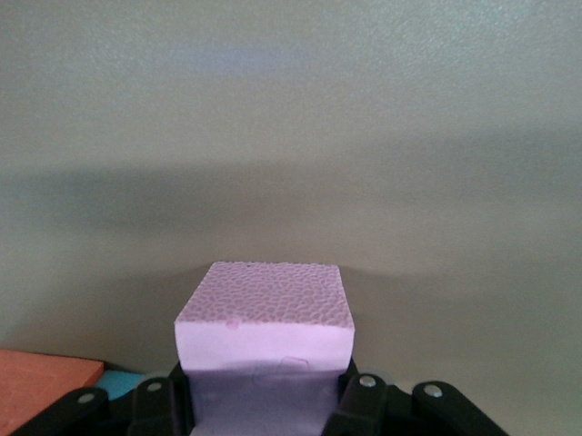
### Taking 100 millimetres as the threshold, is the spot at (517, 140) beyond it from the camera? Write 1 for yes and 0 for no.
1

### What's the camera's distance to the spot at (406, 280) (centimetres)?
16.9 centimetres

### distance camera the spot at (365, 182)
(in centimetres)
15.5 centimetres

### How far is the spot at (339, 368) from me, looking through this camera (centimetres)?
11.7 centimetres

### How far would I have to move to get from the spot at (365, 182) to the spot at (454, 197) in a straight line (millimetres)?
40 millimetres

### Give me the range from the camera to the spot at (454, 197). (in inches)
6.1 inches

